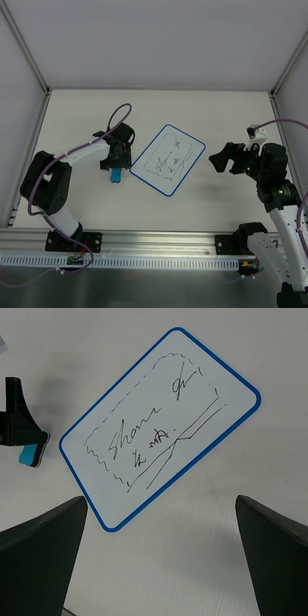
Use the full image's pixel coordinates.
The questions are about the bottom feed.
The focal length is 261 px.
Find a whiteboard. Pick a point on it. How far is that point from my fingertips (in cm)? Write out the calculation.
Where the fingertips would meet: at (159, 502), depth ≈ 14.9 cm
Whiteboard: at (162, 421), depth ≈ 39.8 cm
Forward = object depth - fingertip depth = 39.8 - 14.9 = 24.9 cm
Right of the fingertips ≈ 0.1 cm
Down from the fingertips ≈ -9.4 cm
Distance = √(forward² + right² + down²) = √(24.9² + 0.1² + (-9.4)²) = 26.6 cm
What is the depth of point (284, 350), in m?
0.350
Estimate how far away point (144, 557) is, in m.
0.361
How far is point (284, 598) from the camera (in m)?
0.092
